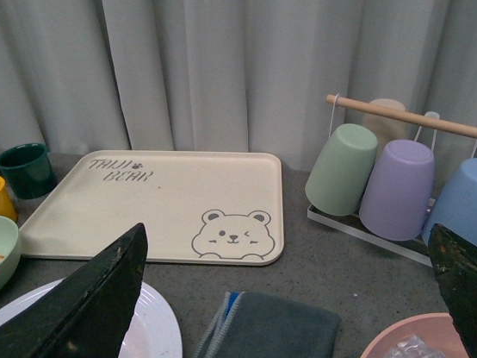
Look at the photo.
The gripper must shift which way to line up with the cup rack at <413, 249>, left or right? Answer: Right.
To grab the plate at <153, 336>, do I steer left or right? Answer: Left.
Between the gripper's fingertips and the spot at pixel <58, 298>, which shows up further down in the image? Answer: The spot at pixel <58, 298>.
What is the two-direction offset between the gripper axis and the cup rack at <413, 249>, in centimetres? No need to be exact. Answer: 20 cm right, 26 cm down.
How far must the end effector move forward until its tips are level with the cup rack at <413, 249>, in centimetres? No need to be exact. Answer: Approximately 25 cm.
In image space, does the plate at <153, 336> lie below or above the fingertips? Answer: Below.
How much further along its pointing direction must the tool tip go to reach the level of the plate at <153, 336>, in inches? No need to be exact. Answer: Approximately 5 in.
